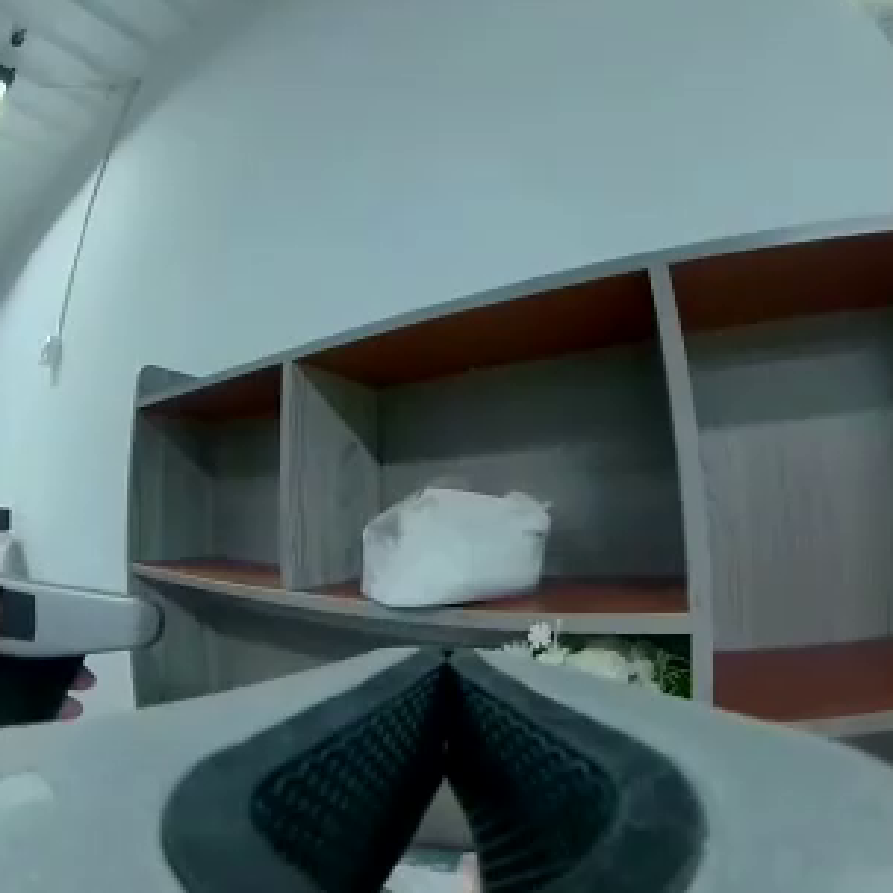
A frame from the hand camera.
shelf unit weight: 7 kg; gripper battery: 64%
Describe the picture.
A closed gripper with dark textured fingers is in front of a grey wooden shelf unit with reddish-brown surfaces, which holds a white, crinkled bundle and some white flowers.

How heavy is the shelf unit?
The shelf unit weighs 7 kg.

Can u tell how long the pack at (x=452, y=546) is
0.128 metres

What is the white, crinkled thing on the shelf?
It looks like a white plastic bag or a bundle wrapped in one.

